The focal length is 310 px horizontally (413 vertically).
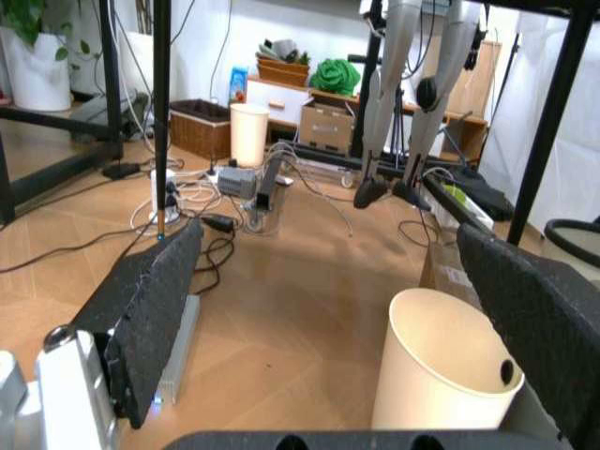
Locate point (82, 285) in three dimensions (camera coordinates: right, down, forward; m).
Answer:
(-0.632, 0.123, 0.887)

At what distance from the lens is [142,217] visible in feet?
4.093

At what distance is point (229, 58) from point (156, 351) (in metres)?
2.677

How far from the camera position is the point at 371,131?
1.131 m

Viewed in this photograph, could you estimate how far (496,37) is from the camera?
6.832ft

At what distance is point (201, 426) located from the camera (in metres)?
0.623

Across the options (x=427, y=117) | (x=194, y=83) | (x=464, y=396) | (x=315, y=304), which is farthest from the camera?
(x=194, y=83)

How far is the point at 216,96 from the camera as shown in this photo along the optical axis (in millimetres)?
2571

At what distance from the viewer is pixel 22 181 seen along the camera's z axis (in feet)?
3.700

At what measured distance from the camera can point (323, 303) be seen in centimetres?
100.4

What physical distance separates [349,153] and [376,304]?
113.2 centimetres

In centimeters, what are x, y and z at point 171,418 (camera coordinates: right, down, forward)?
(-26.0, 29.3, 62.6)

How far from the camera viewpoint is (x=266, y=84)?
7.254ft

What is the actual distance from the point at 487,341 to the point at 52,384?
671mm

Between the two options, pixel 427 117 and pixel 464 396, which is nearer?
pixel 464 396

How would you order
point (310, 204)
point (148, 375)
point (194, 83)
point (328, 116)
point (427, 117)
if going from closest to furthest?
point (148, 375) < point (427, 117) < point (310, 204) < point (328, 116) < point (194, 83)

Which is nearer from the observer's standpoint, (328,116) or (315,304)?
(315,304)

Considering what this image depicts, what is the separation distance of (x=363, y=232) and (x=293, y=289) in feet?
1.895

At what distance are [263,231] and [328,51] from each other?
5.163 feet

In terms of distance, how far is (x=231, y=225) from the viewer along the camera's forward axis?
49.79 inches

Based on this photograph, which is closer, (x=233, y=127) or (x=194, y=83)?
(x=233, y=127)

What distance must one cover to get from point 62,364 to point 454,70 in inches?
50.44

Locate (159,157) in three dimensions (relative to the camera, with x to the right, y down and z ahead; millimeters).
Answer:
(-457, -182, 1011)
